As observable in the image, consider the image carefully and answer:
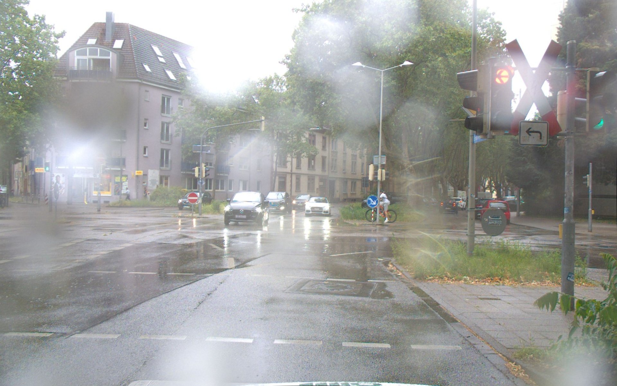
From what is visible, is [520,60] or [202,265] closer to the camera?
[520,60]

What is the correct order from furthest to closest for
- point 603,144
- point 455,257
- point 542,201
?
point 542,201, point 455,257, point 603,144

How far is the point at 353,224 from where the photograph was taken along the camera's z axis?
2772 cm

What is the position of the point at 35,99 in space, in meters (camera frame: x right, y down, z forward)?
(-20.79, -6.39, 38.74)

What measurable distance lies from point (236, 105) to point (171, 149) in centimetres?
881

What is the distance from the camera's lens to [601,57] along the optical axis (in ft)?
21.9

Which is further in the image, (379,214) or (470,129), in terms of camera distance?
(379,214)

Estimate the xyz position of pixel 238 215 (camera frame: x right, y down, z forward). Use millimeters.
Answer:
(-3300, 1063, 22717)

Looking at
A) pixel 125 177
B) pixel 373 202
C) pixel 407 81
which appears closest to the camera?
pixel 373 202

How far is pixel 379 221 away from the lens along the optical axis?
29801 millimetres

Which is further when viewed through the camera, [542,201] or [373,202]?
[542,201]

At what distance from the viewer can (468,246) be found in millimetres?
11822

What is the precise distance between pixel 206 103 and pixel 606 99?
159 feet

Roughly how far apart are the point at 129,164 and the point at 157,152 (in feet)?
11.5

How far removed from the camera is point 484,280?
30.1 ft

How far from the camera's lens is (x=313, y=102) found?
4185cm

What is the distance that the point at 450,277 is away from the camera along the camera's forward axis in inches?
365

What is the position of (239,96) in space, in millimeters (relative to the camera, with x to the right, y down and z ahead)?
(-7806, -9461, 54843)

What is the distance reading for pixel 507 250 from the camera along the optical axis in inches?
464

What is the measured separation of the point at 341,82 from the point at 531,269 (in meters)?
27.7

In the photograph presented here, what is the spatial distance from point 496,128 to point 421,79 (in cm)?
2773

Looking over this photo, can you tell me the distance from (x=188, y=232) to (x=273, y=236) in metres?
14.4

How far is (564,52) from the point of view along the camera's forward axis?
698 centimetres
